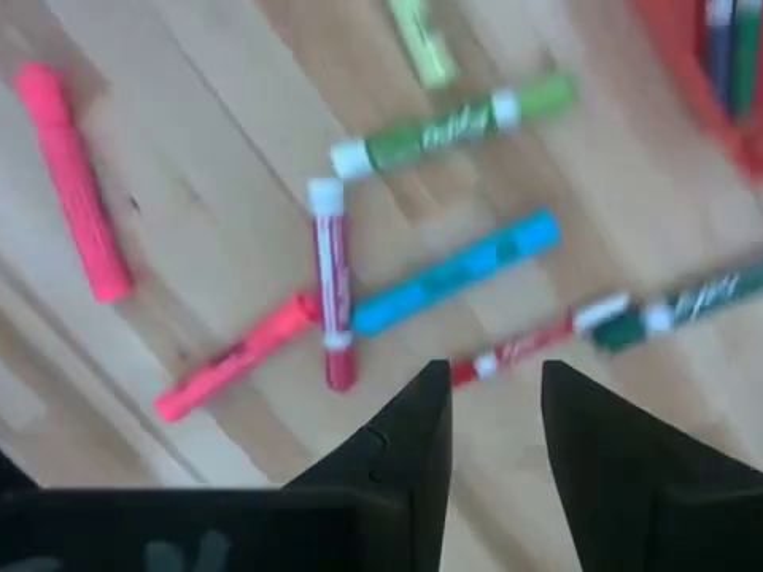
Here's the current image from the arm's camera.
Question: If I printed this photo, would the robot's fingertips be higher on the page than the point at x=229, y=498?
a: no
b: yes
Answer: b

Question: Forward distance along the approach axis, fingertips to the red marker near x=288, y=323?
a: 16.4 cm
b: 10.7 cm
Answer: a

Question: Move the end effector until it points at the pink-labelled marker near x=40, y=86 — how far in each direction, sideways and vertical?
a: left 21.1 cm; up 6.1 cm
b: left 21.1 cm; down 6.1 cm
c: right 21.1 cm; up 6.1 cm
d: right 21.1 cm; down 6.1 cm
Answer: a

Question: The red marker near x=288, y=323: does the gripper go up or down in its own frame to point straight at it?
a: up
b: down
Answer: b

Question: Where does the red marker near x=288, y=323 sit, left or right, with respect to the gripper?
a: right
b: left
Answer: b

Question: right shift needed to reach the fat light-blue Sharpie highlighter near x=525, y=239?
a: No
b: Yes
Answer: b

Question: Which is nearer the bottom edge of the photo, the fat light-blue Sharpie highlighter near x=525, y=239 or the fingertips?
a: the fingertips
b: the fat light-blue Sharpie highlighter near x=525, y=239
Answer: a

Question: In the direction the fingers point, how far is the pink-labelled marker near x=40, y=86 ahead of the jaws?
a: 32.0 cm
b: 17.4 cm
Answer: b

